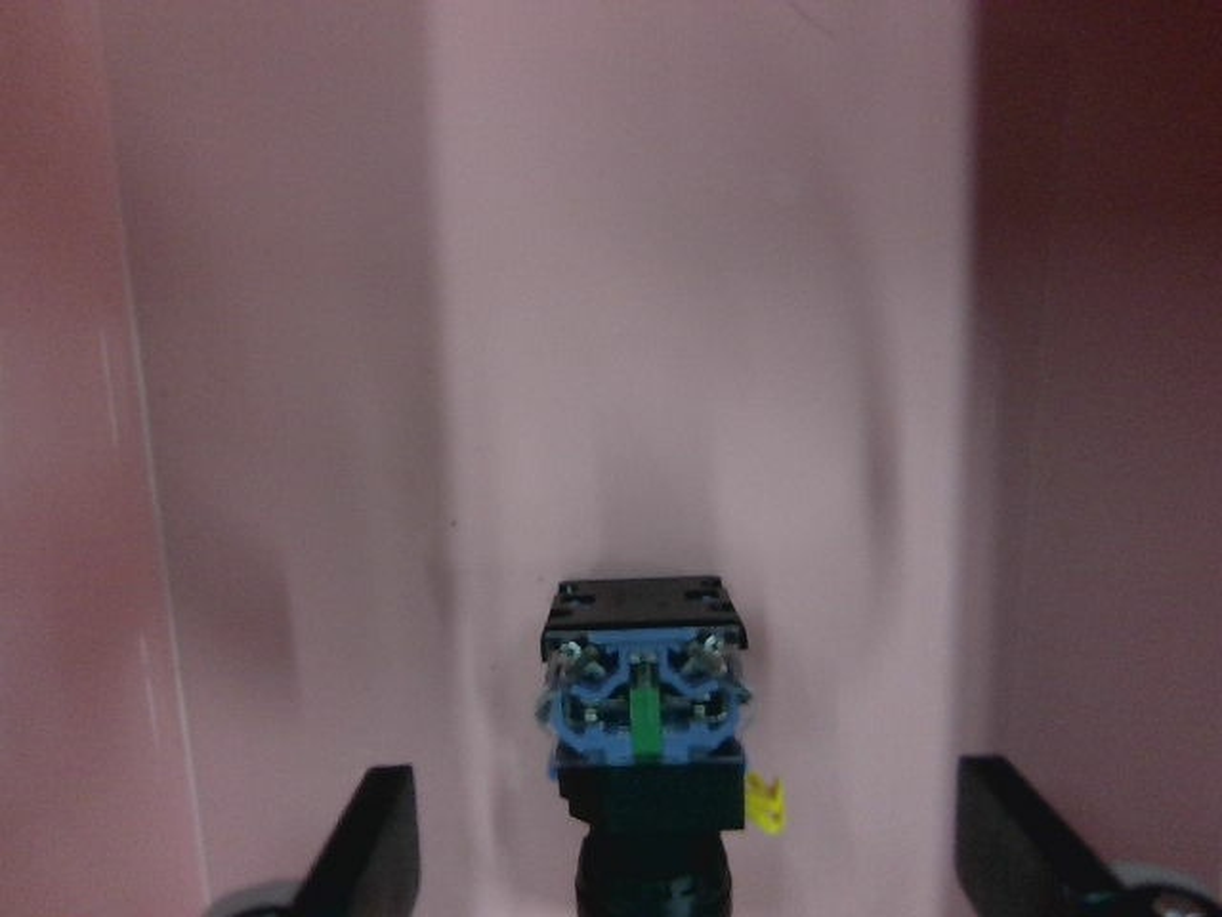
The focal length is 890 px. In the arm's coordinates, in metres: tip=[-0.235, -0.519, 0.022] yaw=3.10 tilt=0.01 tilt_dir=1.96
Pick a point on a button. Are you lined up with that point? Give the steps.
Button: at (695, 841)
Where the gripper would land: (680, 780)
Error right in the picture ≈ 0.002 m
Error up in the picture ≈ -0.009 m
Picture right, in the arm's axes = (cos(yaw), sin(yaw)) = (cos(3.10), sin(3.10)) = (-0.999, 0.042)
Picture up, in the arm's axes = (-sin(yaw), cos(yaw)) = (-0.042, -0.999)
Move = error right × picture right + error up × picture up = 0.002 × (-0.999, 0.042) + (-0.009) × (-0.042, -0.999) = (-0.002, 0.009) m
Target = tip + move = (-0.235, -0.519) + (-0.002, 0.009) = (-0.237, -0.510) m
Distance to move = √((-0.002)² + 0.009²) = 0.009 m
Lined up (within 0.02 m)? 0.009 < 0.02, so yes
